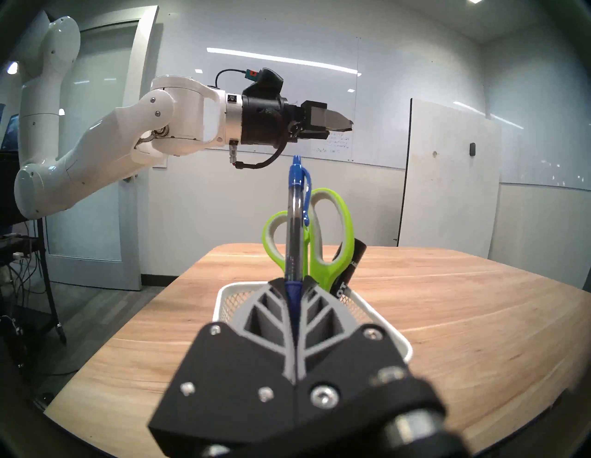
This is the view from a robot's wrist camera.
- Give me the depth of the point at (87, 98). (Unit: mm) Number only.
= 1542
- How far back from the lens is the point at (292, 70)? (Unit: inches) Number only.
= 71.8
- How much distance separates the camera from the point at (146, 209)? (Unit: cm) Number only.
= 180.0
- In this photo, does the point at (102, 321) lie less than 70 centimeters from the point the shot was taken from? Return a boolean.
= false
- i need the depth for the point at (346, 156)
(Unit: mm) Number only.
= 2025
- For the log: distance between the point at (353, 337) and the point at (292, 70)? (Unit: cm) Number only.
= 220.8
